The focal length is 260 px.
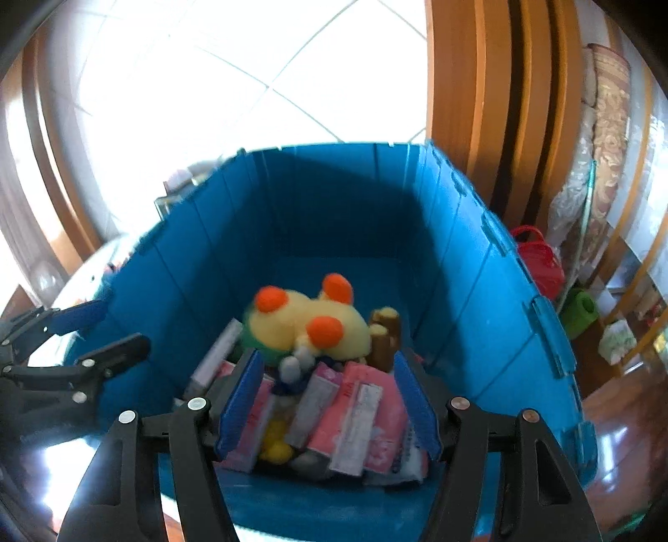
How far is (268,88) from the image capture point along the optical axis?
22.08 inches

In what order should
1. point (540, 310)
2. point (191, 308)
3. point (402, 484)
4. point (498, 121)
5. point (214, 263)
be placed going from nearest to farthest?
1. point (540, 310)
2. point (402, 484)
3. point (191, 308)
4. point (214, 263)
5. point (498, 121)

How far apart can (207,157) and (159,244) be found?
2.036ft

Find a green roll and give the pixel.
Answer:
(580,313)

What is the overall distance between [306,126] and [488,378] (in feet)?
2.440

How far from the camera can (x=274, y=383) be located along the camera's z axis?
258mm

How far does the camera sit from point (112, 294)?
0.620 feet

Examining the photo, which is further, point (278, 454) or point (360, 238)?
point (360, 238)

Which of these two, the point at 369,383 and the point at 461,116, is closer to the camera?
the point at 369,383

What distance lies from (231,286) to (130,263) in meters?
0.215

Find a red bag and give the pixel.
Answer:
(540, 258)

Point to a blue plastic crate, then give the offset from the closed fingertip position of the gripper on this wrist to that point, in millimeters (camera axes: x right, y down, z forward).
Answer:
[480,271], offset (151, -49, 99)

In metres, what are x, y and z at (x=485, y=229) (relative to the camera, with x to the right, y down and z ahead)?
(0.155, -0.054, 0.217)

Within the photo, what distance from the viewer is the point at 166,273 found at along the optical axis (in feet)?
0.887

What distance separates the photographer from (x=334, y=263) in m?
0.628

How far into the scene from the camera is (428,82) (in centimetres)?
46.6

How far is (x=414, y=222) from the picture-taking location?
51.1 cm

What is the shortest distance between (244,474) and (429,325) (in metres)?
0.330

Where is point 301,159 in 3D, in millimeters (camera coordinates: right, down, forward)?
(-58, -256, 486)

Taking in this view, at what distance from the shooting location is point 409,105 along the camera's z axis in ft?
1.894
